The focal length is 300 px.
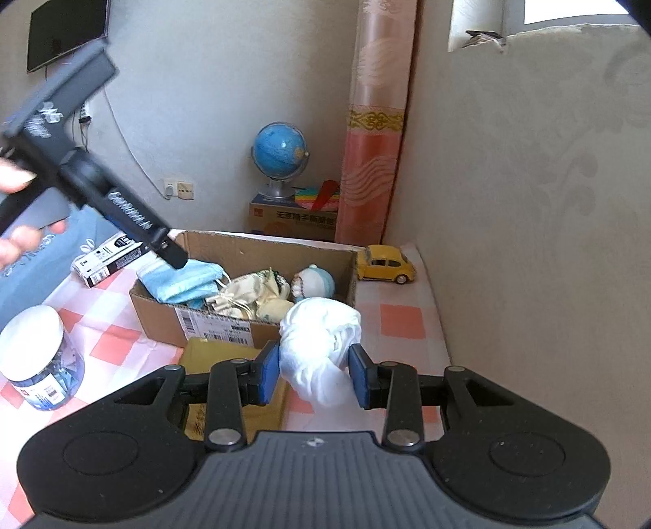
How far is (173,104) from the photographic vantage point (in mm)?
1061

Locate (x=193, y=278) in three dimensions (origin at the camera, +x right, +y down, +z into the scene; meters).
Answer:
(-0.120, -0.001, 0.283)

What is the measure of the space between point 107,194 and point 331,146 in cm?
113.0

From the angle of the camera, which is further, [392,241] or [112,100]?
[112,100]

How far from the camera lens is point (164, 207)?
1.36m

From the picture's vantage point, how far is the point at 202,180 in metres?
1.27

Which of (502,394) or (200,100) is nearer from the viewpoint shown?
(502,394)

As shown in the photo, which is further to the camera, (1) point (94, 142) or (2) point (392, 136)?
(1) point (94, 142)

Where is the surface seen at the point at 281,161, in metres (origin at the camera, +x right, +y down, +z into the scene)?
(-0.119, -0.410, 1.004)

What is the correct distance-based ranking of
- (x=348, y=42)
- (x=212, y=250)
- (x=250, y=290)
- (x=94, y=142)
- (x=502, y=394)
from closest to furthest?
(x=502, y=394) < (x=250, y=290) < (x=212, y=250) < (x=348, y=42) < (x=94, y=142)

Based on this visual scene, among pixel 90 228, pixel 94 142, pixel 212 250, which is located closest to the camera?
pixel 212 250

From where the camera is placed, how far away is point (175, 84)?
1008 mm

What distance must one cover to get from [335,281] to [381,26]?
66.3cm

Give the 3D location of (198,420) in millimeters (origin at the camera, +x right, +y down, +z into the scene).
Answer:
(-80, 97, 181)

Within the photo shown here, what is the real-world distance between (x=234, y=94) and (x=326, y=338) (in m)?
1.24

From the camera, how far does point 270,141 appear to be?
3.174ft

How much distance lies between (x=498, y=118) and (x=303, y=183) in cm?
104.2

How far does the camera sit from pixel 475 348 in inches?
10.67

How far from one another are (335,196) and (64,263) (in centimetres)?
95.9

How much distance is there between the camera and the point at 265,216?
3.551ft

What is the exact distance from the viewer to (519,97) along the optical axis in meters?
0.20

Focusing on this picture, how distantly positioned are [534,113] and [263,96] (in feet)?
3.65

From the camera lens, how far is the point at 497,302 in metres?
0.24
